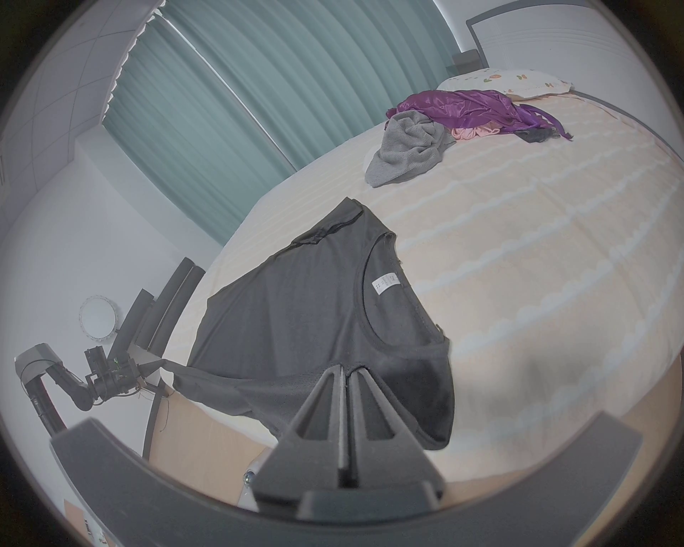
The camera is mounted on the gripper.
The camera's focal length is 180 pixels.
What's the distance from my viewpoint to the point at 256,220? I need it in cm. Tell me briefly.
About 92.2 cm.

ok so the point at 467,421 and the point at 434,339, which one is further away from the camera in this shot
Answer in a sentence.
The more distant is the point at 434,339.

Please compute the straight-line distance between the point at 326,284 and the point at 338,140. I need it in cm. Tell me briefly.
Best guess: 150.8 cm.

